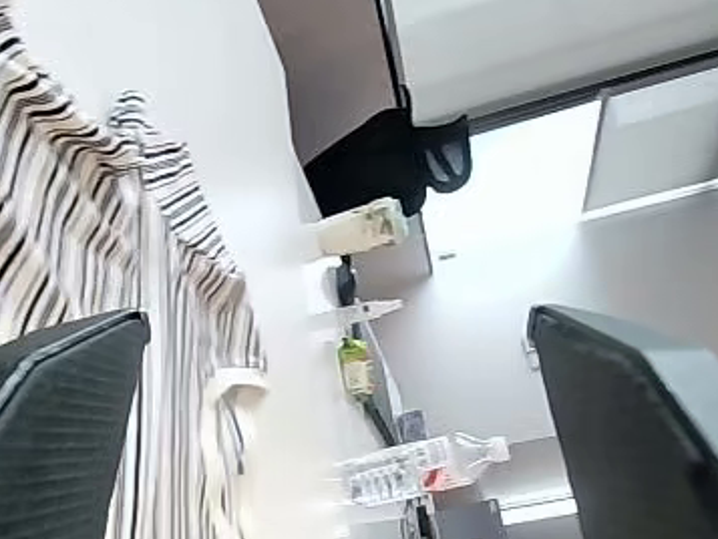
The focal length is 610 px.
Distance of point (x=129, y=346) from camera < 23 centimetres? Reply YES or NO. YES
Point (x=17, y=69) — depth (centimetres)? Estimated at 29.7 centimetres.
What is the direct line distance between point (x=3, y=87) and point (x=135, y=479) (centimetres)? Just about 20.3 centimetres.
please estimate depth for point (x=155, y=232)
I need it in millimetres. 412 millimetres or so.
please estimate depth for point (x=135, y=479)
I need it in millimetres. Close to 315 millimetres.
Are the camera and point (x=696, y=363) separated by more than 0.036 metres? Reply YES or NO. YES
